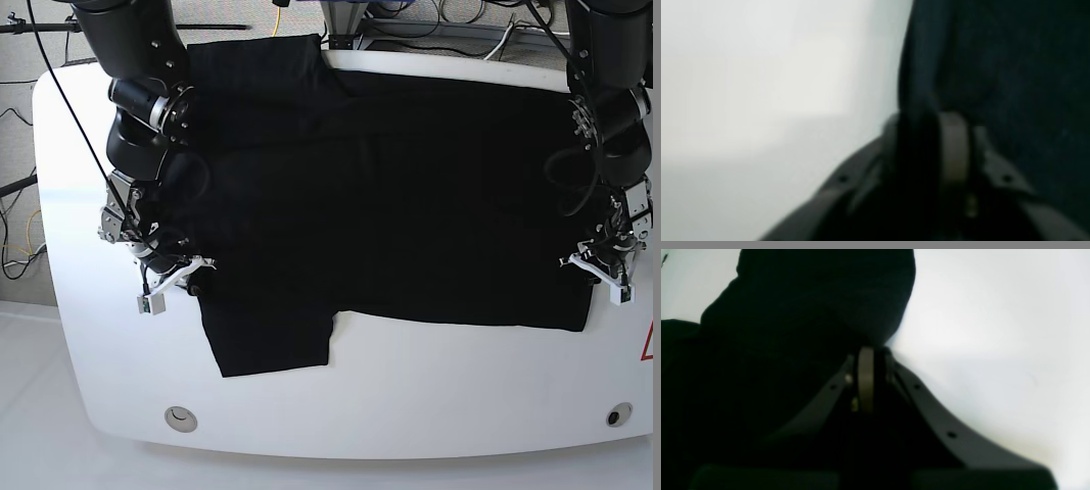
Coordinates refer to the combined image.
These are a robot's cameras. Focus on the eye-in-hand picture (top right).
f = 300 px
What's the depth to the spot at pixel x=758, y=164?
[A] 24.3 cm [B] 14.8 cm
[B] 14.8 cm
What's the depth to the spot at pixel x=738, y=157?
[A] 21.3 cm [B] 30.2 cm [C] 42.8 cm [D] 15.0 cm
[D] 15.0 cm
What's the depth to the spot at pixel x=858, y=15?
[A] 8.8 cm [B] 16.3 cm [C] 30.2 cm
[B] 16.3 cm
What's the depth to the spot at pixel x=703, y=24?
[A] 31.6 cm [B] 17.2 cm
[B] 17.2 cm
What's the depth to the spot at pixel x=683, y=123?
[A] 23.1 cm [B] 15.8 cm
[B] 15.8 cm
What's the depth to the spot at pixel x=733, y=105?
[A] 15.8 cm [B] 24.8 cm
[A] 15.8 cm
